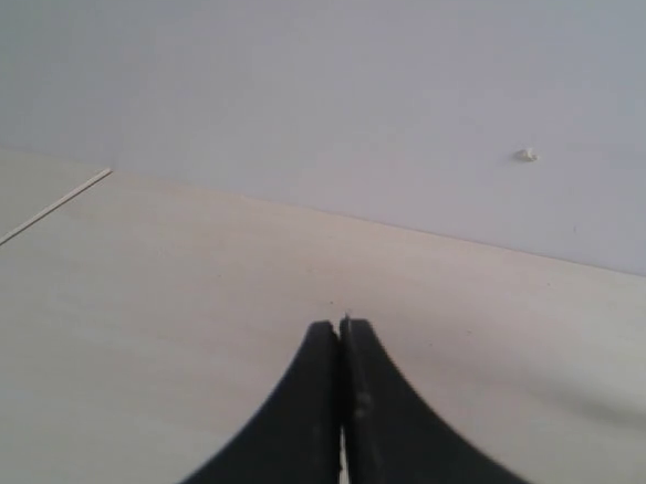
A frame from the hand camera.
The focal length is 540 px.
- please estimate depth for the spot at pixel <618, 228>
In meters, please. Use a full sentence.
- The spot at pixel <618, 228> lies at roughly 0.647 meters from the camera.
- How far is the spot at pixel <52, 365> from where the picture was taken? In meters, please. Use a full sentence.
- From the lens, the spot at pixel <52, 365> is about 0.415 meters away.
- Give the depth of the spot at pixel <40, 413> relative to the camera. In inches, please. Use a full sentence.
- Along the camera's viewing axis, the spot at pixel <40, 413> is 14.8 inches out.
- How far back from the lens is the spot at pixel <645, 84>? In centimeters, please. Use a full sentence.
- From the lens, the spot at pixel <645, 84> is about 55.0 centimeters away.
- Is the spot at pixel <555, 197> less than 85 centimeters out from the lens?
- Yes
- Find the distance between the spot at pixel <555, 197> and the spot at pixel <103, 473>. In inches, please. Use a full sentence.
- The 3D distance between the spot at pixel <555, 197> and the spot at pixel <103, 473> comes to 21.2 inches.
